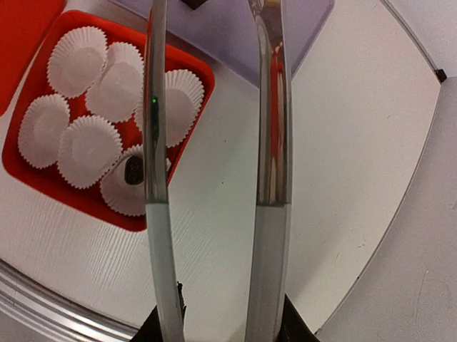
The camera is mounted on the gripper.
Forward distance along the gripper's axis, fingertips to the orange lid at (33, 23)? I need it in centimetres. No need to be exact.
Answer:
21 centimetres.
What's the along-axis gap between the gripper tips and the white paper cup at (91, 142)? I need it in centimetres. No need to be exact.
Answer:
17 centimetres.
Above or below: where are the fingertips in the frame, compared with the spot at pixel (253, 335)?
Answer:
Above.
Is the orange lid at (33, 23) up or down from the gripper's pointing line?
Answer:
Up.
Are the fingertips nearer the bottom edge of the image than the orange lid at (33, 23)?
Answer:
Yes.
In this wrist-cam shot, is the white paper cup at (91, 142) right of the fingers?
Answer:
No.
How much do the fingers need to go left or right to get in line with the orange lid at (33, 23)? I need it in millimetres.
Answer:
238 millimetres to the left.
